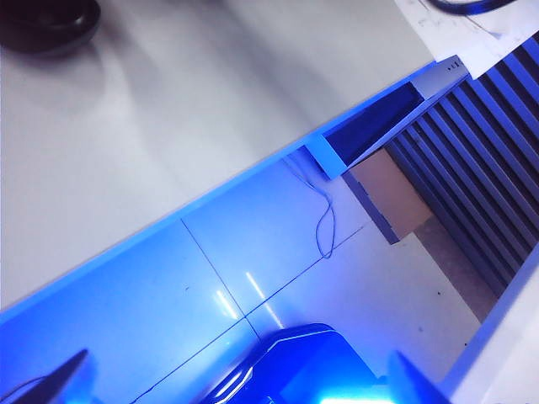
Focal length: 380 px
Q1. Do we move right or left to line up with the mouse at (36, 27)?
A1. left

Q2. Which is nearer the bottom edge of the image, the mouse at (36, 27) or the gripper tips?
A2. the gripper tips

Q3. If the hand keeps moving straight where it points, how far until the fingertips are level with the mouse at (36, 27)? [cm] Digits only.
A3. 18.5

